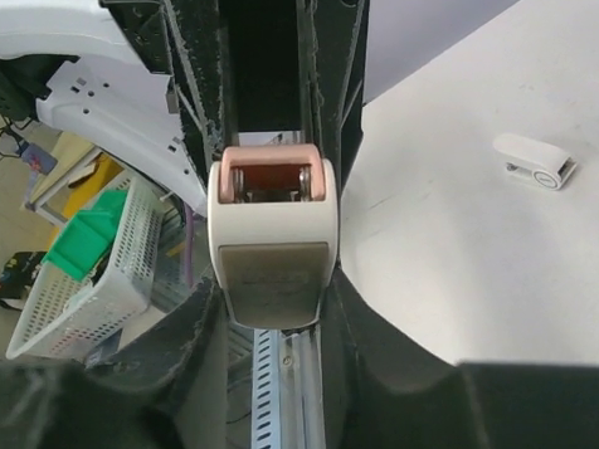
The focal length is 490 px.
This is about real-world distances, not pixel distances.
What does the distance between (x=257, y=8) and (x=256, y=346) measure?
0.45 metres

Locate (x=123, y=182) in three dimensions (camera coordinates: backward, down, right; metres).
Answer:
(-0.951, -0.082, -0.346)

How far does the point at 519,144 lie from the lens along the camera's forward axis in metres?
0.44

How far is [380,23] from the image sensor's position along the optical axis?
0.72 meters

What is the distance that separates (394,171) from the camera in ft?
1.91

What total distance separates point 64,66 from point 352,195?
0.35 meters

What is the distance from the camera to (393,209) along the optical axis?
1.790ft

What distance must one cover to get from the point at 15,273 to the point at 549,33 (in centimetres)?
274.1

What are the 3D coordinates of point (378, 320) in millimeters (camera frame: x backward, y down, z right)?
(-100, 19, 16)

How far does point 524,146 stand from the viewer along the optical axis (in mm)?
433

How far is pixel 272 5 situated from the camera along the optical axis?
171mm

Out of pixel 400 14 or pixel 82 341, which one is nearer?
pixel 400 14

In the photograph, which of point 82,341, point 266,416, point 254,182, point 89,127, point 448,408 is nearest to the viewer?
point 448,408

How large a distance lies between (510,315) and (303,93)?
0.31 meters

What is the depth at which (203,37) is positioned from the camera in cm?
14.4

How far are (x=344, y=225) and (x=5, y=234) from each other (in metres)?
2.74

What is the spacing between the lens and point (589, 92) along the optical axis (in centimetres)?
46.6

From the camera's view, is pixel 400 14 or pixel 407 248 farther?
pixel 400 14

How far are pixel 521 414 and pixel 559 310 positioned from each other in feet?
1.25

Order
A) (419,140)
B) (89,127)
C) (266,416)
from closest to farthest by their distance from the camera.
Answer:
(89,127) → (266,416) → (419,140)

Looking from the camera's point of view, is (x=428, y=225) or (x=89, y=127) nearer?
(x=89, y=127)

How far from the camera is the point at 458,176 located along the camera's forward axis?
1.680 ft

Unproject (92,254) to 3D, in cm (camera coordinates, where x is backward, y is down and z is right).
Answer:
(-87.6, 5.5, -37.6)
